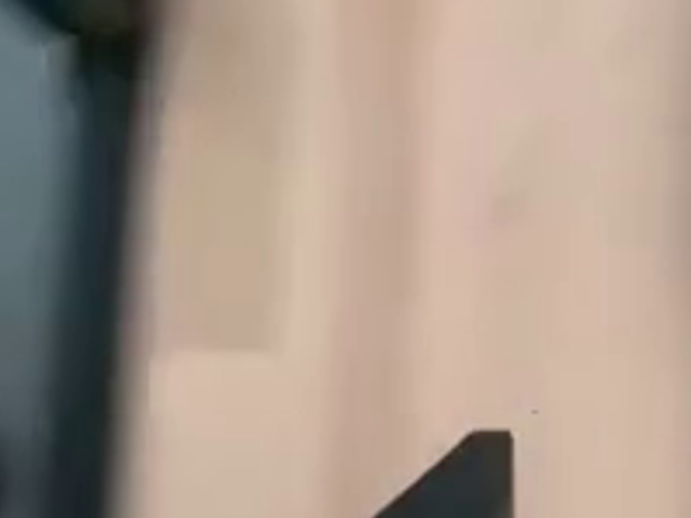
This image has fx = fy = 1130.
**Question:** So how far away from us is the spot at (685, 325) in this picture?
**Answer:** around 38.9 cm

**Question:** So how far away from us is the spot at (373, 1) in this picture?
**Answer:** around 44.4 cm

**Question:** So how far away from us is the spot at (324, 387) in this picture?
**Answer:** around 41.4 cm

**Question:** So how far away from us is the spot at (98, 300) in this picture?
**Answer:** around 44.1 cm

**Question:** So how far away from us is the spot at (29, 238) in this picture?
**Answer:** around 45.3 cm

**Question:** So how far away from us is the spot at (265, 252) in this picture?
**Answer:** around 43.1 cm

